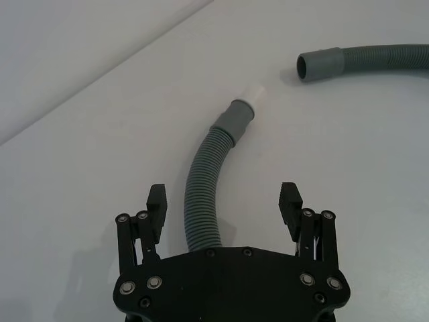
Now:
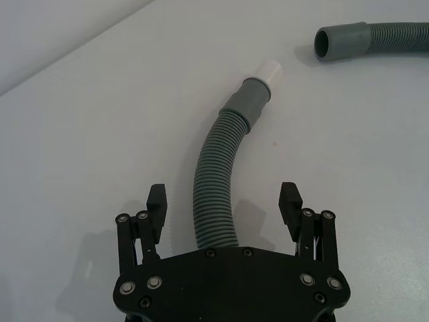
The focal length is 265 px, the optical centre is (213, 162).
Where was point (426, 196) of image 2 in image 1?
[391, 199]
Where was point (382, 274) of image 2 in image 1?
[344, 265]
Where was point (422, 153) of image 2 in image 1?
[391, 161]
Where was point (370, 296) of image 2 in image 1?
hidden
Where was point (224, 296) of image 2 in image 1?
on the gripper
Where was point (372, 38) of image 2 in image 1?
[345, 61]
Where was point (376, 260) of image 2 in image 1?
[339, 254]
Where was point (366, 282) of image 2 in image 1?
hidden
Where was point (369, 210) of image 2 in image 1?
[337, 211]
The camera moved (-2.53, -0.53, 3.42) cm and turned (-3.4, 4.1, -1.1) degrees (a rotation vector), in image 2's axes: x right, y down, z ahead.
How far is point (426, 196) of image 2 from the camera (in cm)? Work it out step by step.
Same point in image 1: (391, 199)
Lens distortion: small
Corrected for the turn = (391, 199) rotated by (3.4, -4.1, 1.1) degrees = (363, 185)
Shift in x = 363 - 426 = -63 px
Pixels from centre = 363 - 213 = 150 px
Depth = (focal length * move right - pixels from centre * move ahead) / shift = (265 * (-2.53) - 150 * 3.42) / (-63) = (-670.45 - 513) / (-63) = -1183.45 / (-63) = 18.8 cm
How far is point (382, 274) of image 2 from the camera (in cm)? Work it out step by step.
Same point in image 1: (344, 265)
Lens distortion: small
Corrected for the turn = (344, 265) rotated by (3.4, -4.1, 1.1) degrees = (317, 247)
Shift in x = 317 - 382 = -65 px
Pixels from centre = 317 - 213 = 104 px
Depth = (focal length * move right - pixels from centre * move ahead) / shift = (265 * (-2.53) - 104 * 3.42) / (-65) = (-670.45 - 355.68) / (-65) = -1026.13 / (-65) = 15.8 cm
